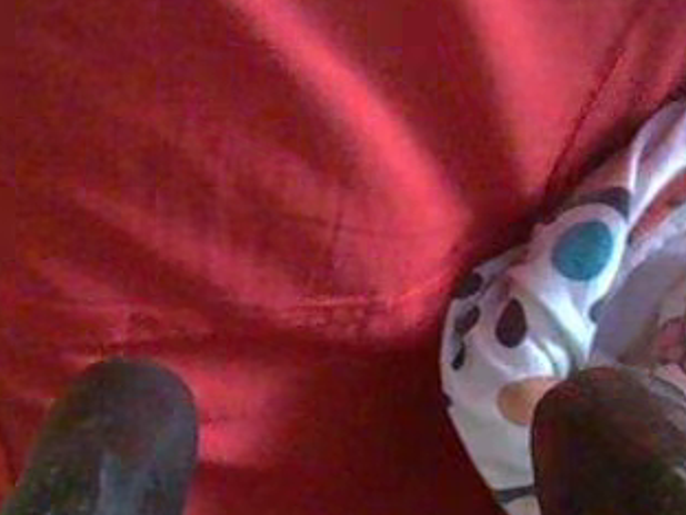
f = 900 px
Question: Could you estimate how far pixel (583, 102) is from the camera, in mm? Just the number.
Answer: 375

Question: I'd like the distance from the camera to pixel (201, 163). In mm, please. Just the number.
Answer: 273

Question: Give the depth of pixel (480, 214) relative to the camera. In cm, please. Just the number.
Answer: 38.1

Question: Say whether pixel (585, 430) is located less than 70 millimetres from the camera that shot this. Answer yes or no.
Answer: No

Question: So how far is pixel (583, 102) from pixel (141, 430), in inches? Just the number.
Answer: 12.9

